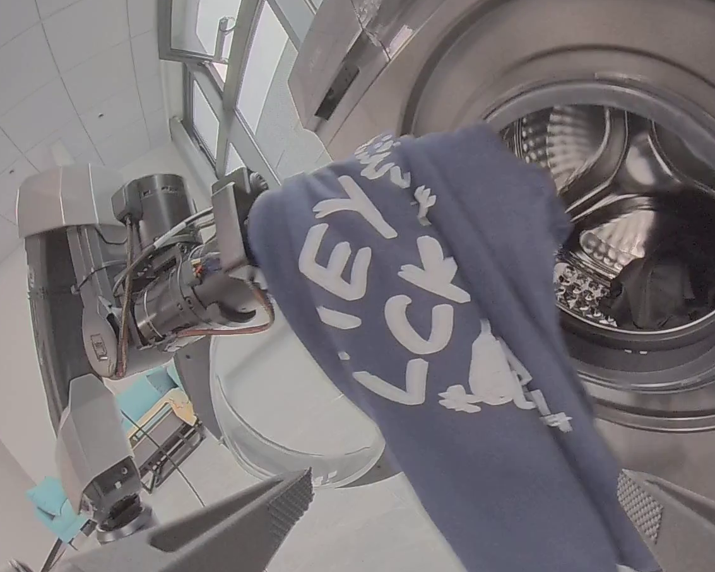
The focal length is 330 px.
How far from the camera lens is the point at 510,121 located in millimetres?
223

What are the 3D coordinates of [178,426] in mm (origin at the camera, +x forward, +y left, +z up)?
(2631, 1596, -1143)

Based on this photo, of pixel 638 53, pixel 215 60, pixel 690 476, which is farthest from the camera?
pixel 215 60

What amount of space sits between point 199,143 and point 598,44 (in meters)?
4.481

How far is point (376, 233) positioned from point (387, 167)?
35 mm

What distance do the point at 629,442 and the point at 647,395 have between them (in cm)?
10.3

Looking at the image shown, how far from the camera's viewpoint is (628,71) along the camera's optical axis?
136 millimetres

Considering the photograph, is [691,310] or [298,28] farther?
[298,28]

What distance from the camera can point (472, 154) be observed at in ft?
0.519

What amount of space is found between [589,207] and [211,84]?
3.115m

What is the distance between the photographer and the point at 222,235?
0.183 m

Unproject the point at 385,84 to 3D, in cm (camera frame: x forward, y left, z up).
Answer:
(30.2, -1.8, 20.0)

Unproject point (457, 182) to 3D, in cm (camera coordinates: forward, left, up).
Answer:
(15.8, -4.9, 5.4)

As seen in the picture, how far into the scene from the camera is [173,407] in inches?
104.88

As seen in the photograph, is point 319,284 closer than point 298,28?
Yes

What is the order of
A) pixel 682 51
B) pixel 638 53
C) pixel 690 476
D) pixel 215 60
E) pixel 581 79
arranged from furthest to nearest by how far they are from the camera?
pixel 215 60, pixel 690 476, pixel 581 79, pixel 638 53, pixel 682 51

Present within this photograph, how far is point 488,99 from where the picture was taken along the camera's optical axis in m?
0.236

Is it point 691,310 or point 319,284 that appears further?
point 691,310

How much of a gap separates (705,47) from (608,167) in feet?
1.186

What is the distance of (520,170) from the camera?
149mm

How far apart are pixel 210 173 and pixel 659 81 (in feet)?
14.329

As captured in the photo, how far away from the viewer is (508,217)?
0.484ft

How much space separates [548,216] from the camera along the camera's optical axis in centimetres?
14.1
